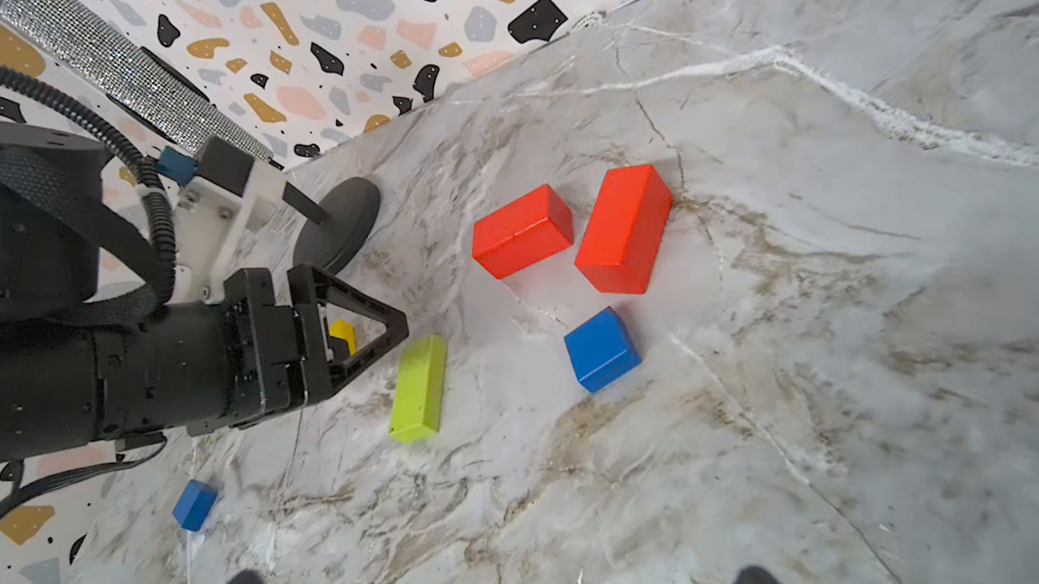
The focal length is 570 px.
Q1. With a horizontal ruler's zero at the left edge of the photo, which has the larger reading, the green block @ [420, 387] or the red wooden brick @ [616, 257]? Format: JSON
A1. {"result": "the red wooden brick"}

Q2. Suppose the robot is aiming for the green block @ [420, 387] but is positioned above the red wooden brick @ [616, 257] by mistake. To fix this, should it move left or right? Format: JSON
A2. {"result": "left"}

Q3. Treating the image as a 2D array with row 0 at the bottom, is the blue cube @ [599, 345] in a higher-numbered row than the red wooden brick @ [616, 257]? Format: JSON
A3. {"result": "no"}

